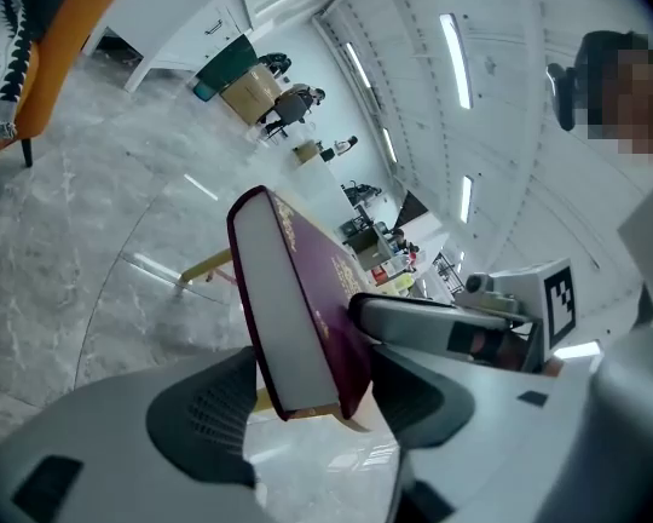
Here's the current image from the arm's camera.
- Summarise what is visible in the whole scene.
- A gripper holds a thick purple book with gold lettering in a large, bright indoor space with a shiny grey floor. Several people and boxes are in the background, with white furniture and part of an orange seat near the top left. Long lights run along the white ceiling, and a person with a blurred face is at the right edge.
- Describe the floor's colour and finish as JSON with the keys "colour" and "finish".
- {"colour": "grey", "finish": "shiny"}
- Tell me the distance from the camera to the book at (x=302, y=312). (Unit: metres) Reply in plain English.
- Estimated at 0.09 metres.
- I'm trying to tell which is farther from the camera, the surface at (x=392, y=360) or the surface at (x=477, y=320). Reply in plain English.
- That would be the surface at (x=477, y=320).
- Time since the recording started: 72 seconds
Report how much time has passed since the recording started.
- 72 seconds have passed since the recording started.
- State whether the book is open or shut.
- It is shut.
